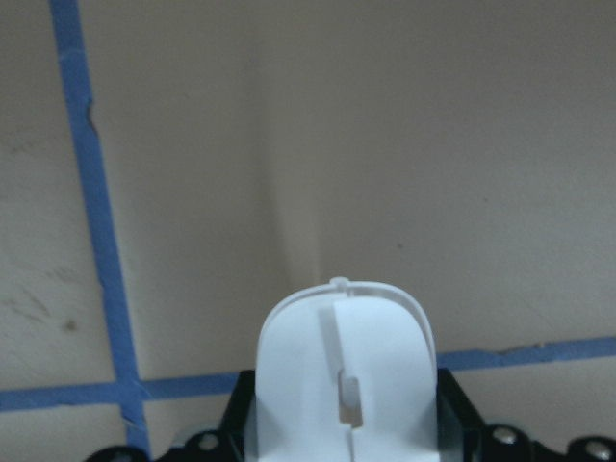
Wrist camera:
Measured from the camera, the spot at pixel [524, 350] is 20.3 cm away.
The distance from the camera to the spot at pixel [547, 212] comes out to 19.1 cm.
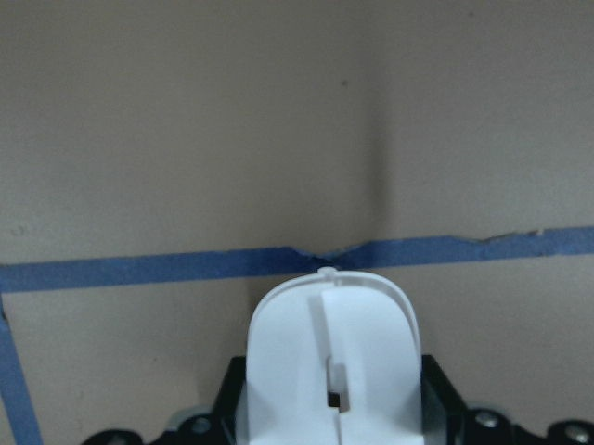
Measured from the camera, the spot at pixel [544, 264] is 14.8 cm away.
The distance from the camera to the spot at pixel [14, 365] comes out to 14.9 cm.
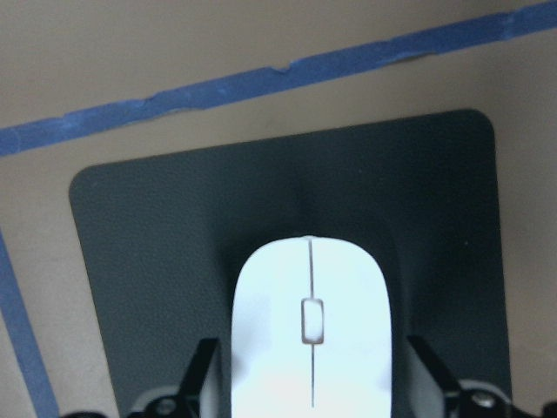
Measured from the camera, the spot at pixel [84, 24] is 14.9 cm away.
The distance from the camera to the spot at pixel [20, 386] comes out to 16.5 cm.
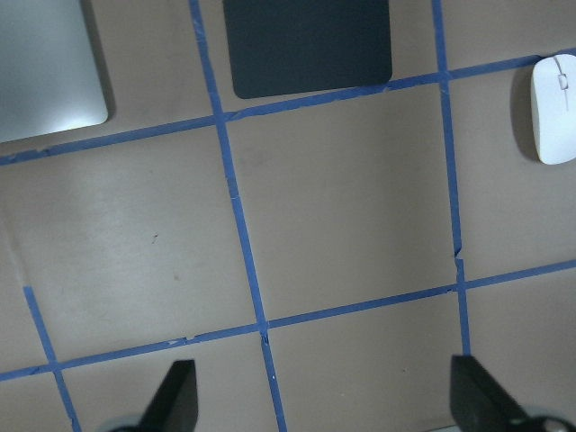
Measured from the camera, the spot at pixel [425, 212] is 47.1 cm away.
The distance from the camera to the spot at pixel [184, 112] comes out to 43.0 cm.
